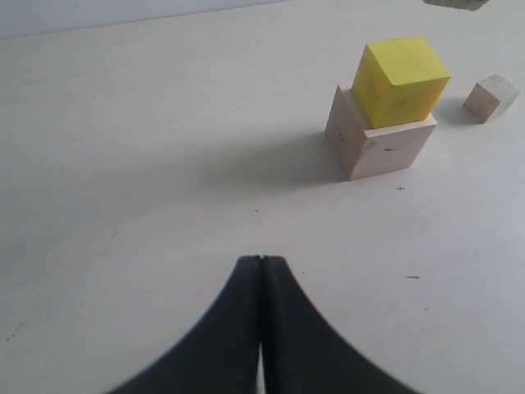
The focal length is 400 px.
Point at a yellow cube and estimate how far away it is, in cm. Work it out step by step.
Location: (402, 78)
Opposite edges: (352, 89), (448, 72)
Apparent size = √((448 - 352)² + (89 - 72)²) = 97 px
Physical size ≈ 9.3 cm
Depth = focal length × physical size / apparent size = 400 × 9.3 / 97 = 38.4 cm
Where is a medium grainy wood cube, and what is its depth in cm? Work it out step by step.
Location: (493, 94)
Opposite edges: (476, 84), (505, 110)
Apparent size = √((505 - 476)² + (110 - 84)²) = 39 px
Physical size ≈ 5.2 cm
Depth = focal length × physical size / apparent size = 400 × 5.2 / 39 = 53.3 cm
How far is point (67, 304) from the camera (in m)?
0.38
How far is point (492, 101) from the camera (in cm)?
50.8
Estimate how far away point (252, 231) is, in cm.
42.7
